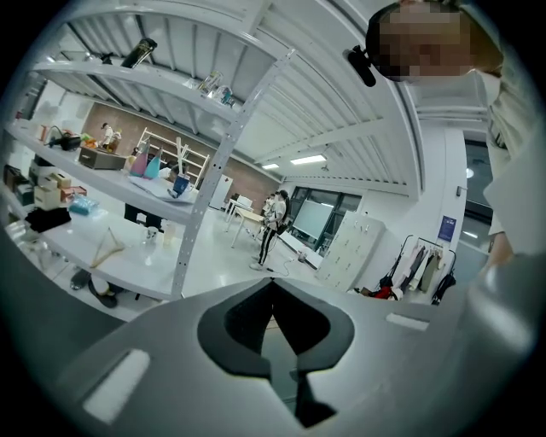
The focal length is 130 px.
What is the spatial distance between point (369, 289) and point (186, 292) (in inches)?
132.78

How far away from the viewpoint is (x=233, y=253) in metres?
2.456

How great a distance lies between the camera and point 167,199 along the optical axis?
0.408 m

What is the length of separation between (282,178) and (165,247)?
16.615 ft

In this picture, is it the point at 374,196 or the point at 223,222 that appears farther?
the point at 223,222

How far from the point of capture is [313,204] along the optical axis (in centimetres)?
477.4

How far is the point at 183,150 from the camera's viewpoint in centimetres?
408.5

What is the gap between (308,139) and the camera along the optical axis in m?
2.541

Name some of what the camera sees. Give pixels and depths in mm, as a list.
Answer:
- white shelving rack (213, 162): 414 mm

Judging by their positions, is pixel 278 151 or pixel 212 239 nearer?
pixel 212 239

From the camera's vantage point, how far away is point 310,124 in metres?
2.077

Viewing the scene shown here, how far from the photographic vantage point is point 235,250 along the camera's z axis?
2.610 meters

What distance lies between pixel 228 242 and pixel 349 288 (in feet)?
9.346

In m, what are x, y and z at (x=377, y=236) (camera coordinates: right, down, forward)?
(2.160, 0.429, 2.230)

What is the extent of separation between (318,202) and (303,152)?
2.020 metres

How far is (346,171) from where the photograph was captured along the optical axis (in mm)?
3203

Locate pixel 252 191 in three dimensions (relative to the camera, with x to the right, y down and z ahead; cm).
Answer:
(-87.3, -102.3, 525.4)
